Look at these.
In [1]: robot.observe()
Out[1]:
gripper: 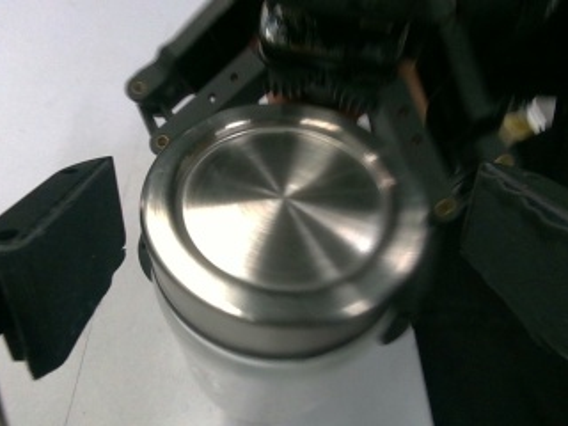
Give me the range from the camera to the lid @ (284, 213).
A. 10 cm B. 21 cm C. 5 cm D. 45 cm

A.

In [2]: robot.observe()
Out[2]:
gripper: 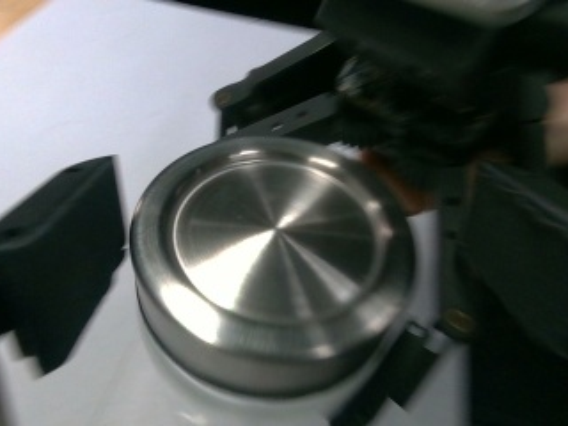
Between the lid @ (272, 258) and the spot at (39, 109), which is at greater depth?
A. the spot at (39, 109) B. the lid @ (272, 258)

A.

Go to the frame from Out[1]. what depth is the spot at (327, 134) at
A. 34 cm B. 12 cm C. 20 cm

B.

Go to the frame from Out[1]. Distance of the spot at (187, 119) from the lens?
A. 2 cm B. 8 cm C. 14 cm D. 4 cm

C.

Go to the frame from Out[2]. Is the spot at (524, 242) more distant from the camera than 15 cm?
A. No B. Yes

A.

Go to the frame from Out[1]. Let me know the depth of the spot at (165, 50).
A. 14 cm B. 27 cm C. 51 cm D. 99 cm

A.

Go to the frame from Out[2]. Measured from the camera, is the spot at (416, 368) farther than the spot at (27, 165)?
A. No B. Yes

A.

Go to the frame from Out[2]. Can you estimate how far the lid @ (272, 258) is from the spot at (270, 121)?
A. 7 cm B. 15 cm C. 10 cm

A.

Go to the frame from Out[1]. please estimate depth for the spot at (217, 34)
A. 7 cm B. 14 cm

B.

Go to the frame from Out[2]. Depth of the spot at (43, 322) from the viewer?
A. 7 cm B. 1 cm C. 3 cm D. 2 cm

A.

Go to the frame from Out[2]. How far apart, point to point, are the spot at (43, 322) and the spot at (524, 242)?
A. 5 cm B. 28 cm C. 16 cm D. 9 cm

D.

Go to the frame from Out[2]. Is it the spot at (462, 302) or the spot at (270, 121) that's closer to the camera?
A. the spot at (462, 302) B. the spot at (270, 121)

A.

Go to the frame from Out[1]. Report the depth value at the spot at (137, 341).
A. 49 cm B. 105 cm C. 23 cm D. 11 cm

C.

